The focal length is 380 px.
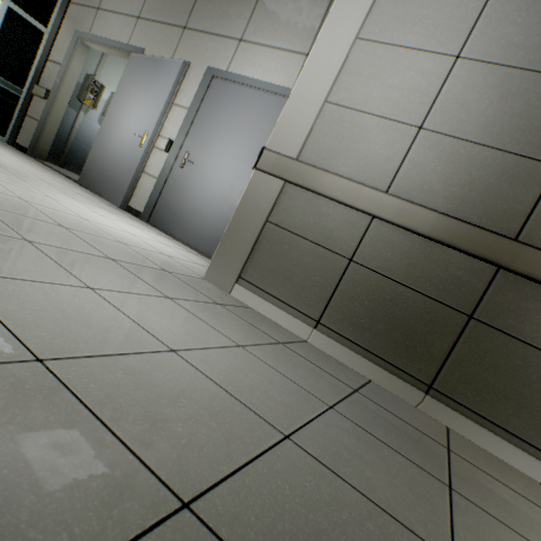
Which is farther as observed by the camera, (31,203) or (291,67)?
(291,67)

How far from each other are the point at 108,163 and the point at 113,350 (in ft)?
16.1

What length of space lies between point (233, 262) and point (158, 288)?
987 mm

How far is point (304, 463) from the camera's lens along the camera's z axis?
1.01 meters

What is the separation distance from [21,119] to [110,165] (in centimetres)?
280

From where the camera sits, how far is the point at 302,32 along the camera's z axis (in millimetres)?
4566

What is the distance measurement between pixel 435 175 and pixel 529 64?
80 centimetres

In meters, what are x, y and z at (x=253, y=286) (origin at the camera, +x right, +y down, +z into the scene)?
(-0.14, 0.13, 2.93)

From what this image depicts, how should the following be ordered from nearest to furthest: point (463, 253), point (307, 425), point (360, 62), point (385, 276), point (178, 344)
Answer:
1. point (307, 425)
2. point (178, 344)
3. point (463, 253)
4. point (385, 276)
5. point (360, 62)

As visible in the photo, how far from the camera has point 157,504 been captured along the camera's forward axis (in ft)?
2.07

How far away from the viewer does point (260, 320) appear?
8.45 feet

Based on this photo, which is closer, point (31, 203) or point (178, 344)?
point (178, 344)

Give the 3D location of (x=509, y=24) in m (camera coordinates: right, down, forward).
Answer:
(1.47, -1.51, 2.47)

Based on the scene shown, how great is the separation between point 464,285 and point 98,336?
6.86 feet

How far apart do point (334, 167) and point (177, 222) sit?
269 centimetres

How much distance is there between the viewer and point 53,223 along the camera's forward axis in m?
2.37

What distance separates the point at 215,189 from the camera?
15.5 ft

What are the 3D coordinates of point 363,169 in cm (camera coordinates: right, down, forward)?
(64, -70, 271)

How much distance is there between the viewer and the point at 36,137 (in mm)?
6404

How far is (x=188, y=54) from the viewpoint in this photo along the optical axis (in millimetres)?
5264

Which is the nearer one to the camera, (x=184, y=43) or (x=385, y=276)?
(x=385, y=276)

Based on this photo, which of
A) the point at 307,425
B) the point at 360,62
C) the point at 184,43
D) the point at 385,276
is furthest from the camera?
the point at 184,43

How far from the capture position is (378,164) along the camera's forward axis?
2672mm
